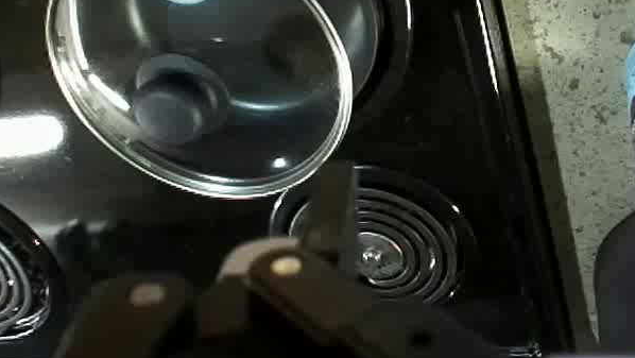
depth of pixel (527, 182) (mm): 614
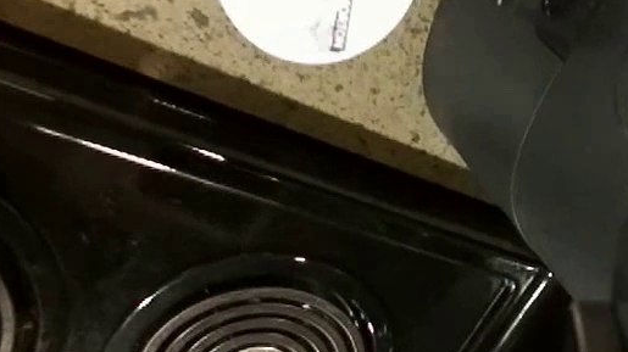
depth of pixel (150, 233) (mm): 528
